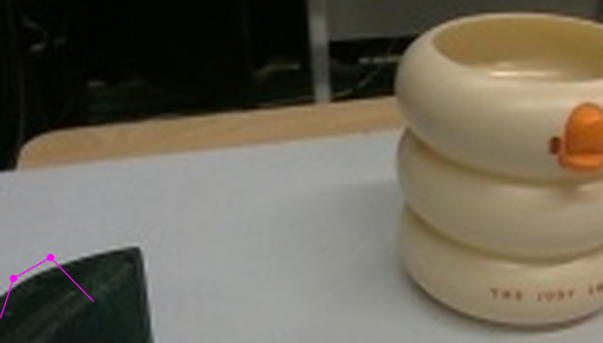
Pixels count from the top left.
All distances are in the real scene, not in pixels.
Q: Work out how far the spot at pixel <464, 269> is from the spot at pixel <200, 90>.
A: 5.4 feet
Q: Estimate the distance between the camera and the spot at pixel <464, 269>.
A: 0.9 feet
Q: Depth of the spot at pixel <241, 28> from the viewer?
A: 5.7 feet
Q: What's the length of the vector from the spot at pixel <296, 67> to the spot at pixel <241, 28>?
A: 1.6 feet
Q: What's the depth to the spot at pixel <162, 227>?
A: 1.2 feet
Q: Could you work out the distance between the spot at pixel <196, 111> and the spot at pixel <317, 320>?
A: 5.4 feet
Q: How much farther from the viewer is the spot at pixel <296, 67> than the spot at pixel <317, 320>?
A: 6.3 feet
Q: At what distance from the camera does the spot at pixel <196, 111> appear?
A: 6.3 feet
